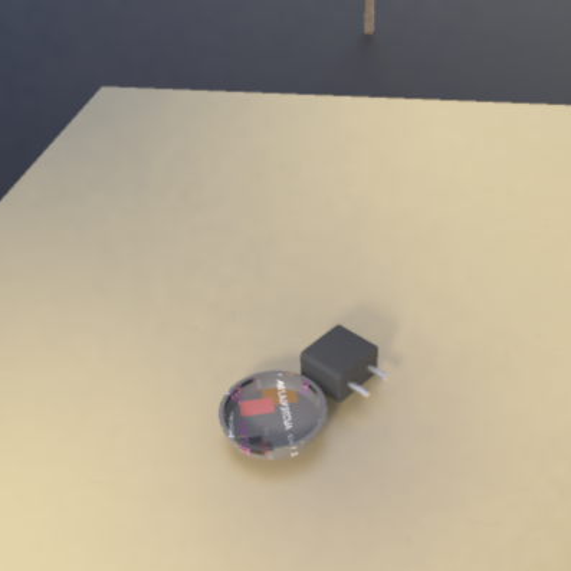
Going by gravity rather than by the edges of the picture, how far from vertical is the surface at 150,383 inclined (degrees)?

90

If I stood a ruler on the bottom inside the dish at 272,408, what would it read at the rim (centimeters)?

1.1

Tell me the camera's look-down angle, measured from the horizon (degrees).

38

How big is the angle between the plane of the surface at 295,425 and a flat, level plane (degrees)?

0

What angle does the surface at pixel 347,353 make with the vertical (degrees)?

90

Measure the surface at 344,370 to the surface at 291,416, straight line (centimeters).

4.3

